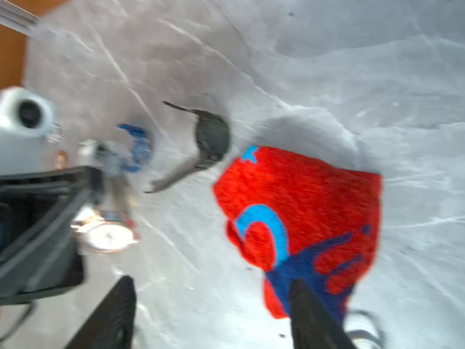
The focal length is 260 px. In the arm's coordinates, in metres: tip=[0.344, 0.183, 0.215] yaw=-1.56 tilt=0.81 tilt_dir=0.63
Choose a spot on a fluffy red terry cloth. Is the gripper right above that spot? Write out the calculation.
Fluffy red terry cloth: pixel (300, 207)
Spot straight below the gripper: (304, 241)
Gap right in the image: about -0.005 m
Gap up in the image: about 0.024 m
Image right, in the arm's axes = (cos(yaw), sin(yaw)) = (cos(-1.56), sin(-1.56)) = (0.011, -1.000)
Image up, in the arm's axes = (-sin(yaw), cos(yaw)) = (1.000, 0.011)
Move = gap right * image right + gap up * image up = -0.005 * (0.011, -1.000) + 0.024 * (1.000, 0.011) = (0.024, 0.005) m
Goal = tip + move = (0.344, 0.183) + (0.024, 0.005) = (0.368, 0.188) m
Length of the move = sqrt(0.024^2 + 0.005^2) = 0.025 m
Lined up (within 0.02 m)? 0.025 >= 0.02, so no
